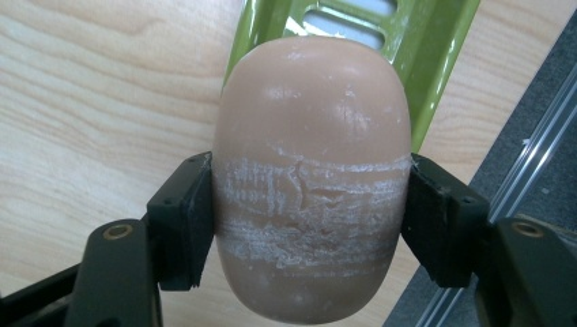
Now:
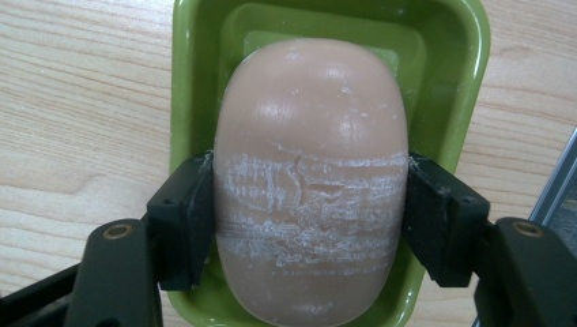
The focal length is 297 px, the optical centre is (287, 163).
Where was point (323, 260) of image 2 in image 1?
moved
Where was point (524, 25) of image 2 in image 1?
out of view
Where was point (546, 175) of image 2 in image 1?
[524, 84]
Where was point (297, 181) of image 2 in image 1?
moved
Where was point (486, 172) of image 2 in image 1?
[480, 74]
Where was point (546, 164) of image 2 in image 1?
[525, 74]
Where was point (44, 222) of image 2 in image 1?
[98, 58]
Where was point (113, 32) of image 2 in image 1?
out of view
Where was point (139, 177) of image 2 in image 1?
[197, 26]
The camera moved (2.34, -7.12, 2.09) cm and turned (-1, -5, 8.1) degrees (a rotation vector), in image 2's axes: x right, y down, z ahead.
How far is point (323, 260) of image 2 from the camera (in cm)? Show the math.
Match in image 1: it moved, so can't triangulate
Estimated depth ~ 7.9 cm
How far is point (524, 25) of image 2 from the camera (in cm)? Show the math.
Match in image 1: out of view, so can't triangulate
Estimated depth ~ 11.4 cm
